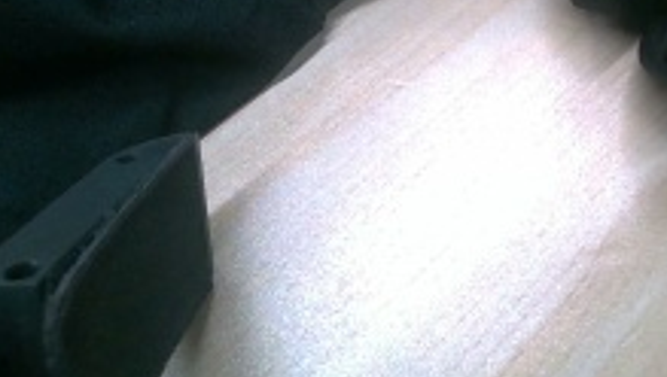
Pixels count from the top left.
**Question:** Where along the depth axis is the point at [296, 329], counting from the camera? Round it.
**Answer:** 10 cm.

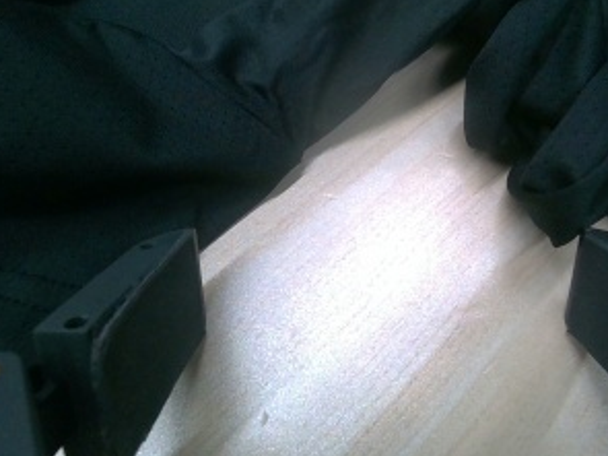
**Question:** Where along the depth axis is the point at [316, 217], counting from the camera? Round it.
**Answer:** 12 cm.

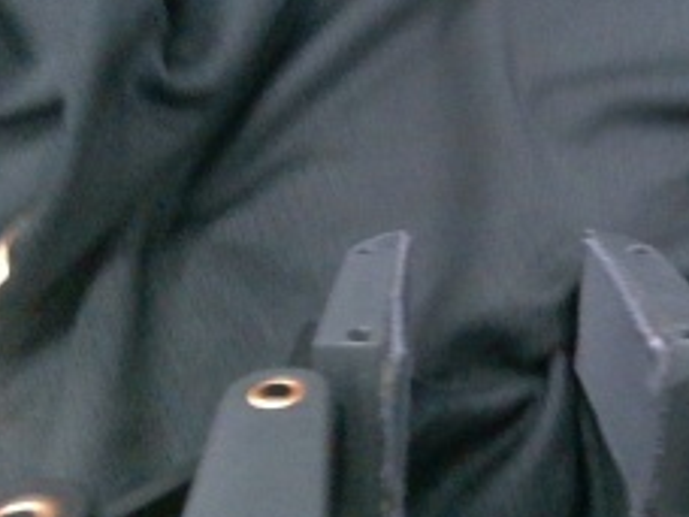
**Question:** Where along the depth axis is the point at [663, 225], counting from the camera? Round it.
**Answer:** 11 cm.

